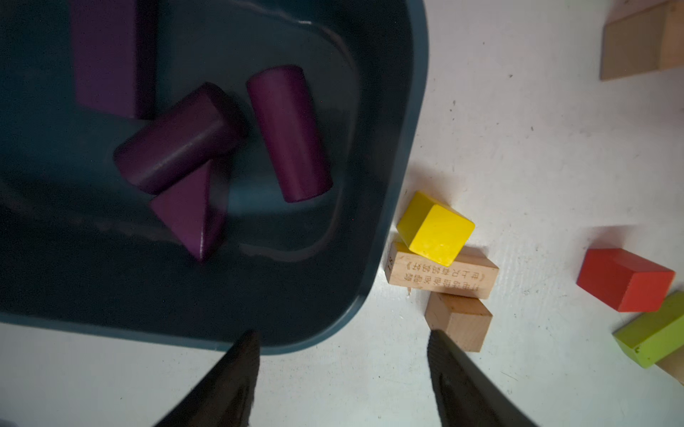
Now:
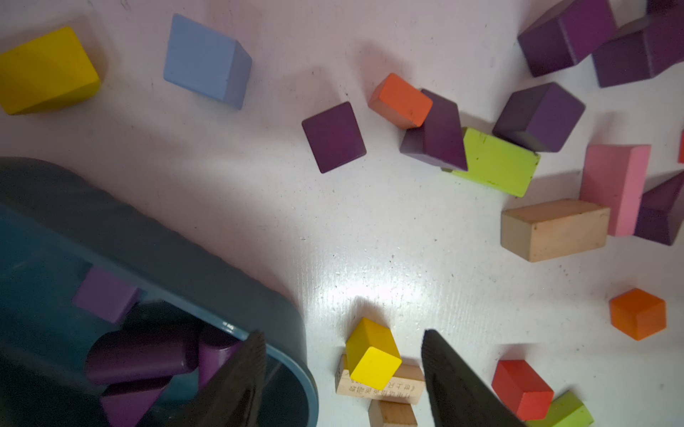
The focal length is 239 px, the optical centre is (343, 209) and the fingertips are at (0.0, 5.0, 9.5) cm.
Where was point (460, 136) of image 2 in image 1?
out of view
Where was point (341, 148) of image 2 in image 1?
out of view
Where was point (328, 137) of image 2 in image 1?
out of view
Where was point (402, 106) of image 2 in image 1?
out of view
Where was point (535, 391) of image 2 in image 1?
[650, 271]
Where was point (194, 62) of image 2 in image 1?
out of view
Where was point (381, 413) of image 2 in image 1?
[445, 304]
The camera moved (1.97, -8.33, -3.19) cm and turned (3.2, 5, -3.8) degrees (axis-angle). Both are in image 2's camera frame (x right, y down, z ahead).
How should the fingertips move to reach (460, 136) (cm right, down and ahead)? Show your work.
Same point in image 1: out of view, so can't triangulate
Depth by eye ≈ 14.6 cm
Right of the camera ≈ 7.1 cm
Down from the camera ≈ -4.2 cm
From the fingertips = (right, down, depth) - fingertips = (7.1, -4.2, 14.6) - (0.0, 5.0, 9.5) = (7.1, -9.2, 5.1) cm
Between the fingers? no
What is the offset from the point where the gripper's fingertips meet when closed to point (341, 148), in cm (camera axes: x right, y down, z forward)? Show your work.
Same point in image 1: out of view, so can't triangulate
Depth by eye ≈ 13.6 cm
Right of the camera ≈ -0.1 cm
Down from the camera ≈ -3.3 cm
From the fingertips = (right, down, depth) - fingertips = (-0.1, -3.3, 13.6) - (0.0, 5.0, 9.5) = (-0.1, -8.3, 4.1) cm
Between the fingers? no
